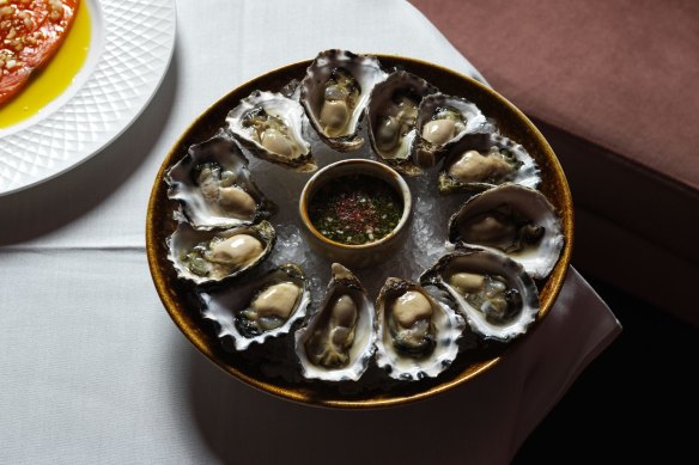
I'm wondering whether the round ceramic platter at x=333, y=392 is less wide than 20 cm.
No
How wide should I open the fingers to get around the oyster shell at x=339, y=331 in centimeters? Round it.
5 cm
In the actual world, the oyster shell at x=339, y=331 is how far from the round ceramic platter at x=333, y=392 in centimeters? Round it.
4 cm
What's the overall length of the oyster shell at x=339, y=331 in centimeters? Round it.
8 cm
